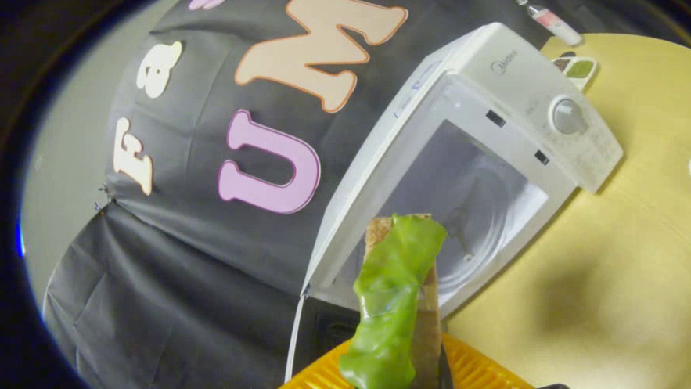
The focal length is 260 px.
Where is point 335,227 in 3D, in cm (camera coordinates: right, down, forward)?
(-1.2, 4.3, 29.6)

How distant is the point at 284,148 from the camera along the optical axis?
640 mm

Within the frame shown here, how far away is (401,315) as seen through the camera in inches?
3.52

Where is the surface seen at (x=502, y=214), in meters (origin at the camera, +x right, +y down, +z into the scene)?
(0.228, 0.027, 0.321)

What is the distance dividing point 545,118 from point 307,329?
357mm

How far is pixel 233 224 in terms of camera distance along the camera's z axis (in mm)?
769

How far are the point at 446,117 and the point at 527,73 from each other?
9.9cm

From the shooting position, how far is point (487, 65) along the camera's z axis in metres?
0.168

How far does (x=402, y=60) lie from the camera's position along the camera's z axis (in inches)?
20.16

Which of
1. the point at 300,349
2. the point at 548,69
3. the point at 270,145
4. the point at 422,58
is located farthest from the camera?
the point at 270,145

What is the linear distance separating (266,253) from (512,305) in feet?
2.491

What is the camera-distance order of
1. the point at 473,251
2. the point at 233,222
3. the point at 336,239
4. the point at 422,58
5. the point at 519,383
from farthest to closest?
the point at 233,222
the point at 422,58
the point at 473,251
the point at 336,239
the point at 519,383

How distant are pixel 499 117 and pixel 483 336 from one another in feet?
1.116

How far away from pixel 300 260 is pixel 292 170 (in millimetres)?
362

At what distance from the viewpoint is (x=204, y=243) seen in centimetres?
82.0

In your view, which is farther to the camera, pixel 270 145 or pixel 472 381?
pixel 270 145

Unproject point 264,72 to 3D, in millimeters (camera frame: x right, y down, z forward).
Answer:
(-213, -344, 531)

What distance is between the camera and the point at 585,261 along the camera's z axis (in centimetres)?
18.9

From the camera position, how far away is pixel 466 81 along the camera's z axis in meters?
0.187

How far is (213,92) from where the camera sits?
0.565 meters

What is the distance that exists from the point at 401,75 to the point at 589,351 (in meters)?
0.668

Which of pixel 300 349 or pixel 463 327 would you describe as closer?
pixel 300 349
